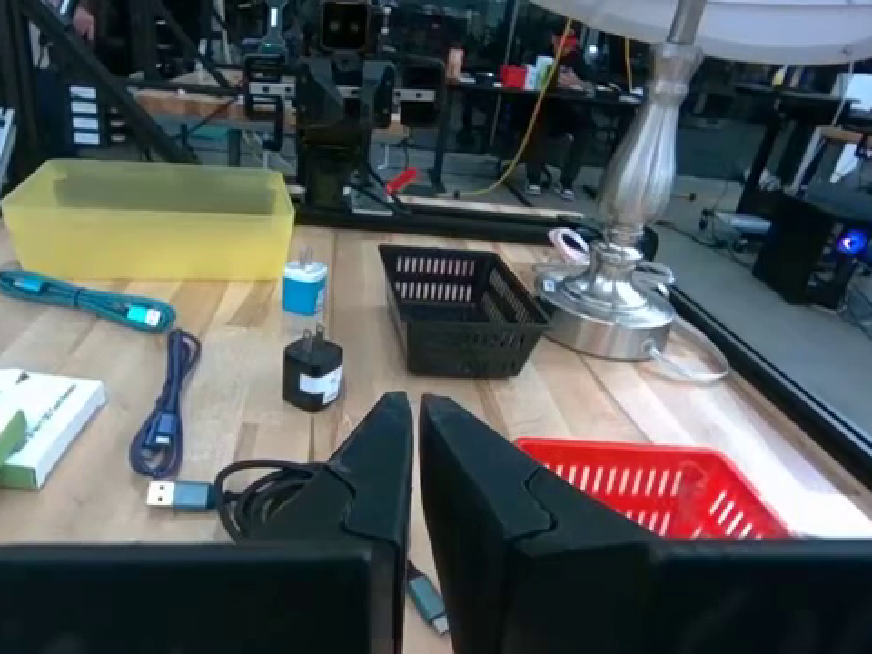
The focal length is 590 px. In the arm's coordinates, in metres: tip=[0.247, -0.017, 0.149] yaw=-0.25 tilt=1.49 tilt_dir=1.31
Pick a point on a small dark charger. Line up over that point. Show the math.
Small dark charger: at (313, 355)
Where the gripper would land: below the picture
Error right in the picture ~ -0.038 m
Error up in the picture ~ 0.247 m
Picture right, in the arm's axes = (cos(yaw), sin(yaw)) = (cos(-0.25), sin(-0.25)) = (0.969, -0.247)
Picture up, in the arm's axes = (-sin(yaw), cos(yaw)) = (0.247, 0.969)
Move = error right * picture right + error up * picture up = -0.038 * (0.969, -0.247) + 0.247 * (0.247, 0.969) = (0.024, 0.249) m
Target = tip + move = (0.247, -0.017) + (0.024, 0.249) = (0.271, 0.232) m
Length of the move = sqrt(0.024**2 + 0.249**2) = 0.250 m
Lined up already (within 0.02 m)? 0.250 >= 0.02, so no
